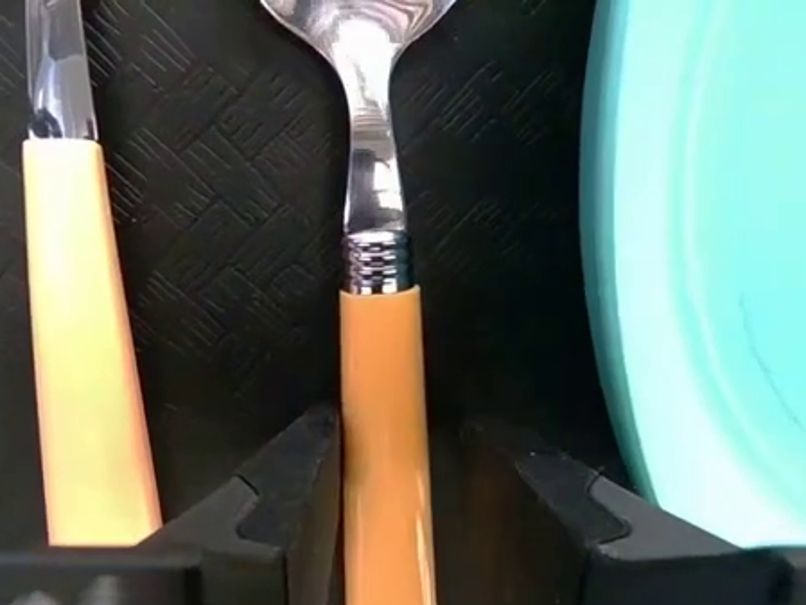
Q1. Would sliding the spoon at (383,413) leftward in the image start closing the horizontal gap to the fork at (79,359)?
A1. yes

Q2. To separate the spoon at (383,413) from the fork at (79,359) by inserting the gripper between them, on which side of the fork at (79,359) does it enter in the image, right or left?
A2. right

